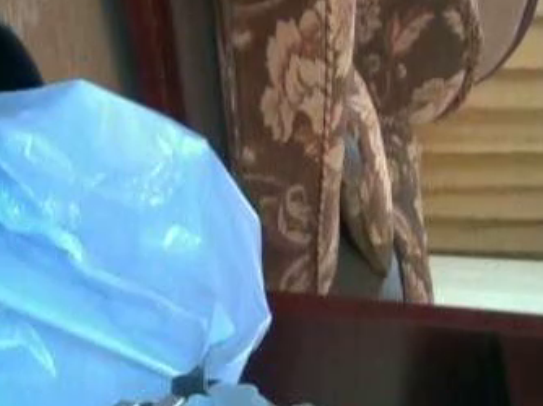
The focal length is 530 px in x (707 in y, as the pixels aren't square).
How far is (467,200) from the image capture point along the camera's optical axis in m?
3.16

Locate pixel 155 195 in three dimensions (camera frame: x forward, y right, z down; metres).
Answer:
(0.260, -0.059, -0.003)

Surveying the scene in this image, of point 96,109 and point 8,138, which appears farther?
point 96,109

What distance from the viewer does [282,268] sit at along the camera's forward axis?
1.14 metres

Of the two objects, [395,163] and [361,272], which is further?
[395,163]

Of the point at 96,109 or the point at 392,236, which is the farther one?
the point at 392,236

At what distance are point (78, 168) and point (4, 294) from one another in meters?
0.06

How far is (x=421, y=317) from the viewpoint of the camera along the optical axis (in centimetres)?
76.1

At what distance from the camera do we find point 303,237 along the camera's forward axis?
1.10 meters

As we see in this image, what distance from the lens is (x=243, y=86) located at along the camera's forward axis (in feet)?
2.90

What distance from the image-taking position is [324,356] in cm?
75.5

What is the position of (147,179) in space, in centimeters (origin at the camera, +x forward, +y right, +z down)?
(25.9, -6.3, -0.9)

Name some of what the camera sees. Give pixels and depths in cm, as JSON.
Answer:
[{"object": "garbage bag", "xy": [33, 289], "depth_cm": 22.2}]

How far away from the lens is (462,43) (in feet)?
5.39

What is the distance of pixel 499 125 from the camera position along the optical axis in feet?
9.48

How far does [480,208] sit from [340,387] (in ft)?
8.73

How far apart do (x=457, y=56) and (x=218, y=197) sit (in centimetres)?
152.5

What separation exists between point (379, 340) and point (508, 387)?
157mm
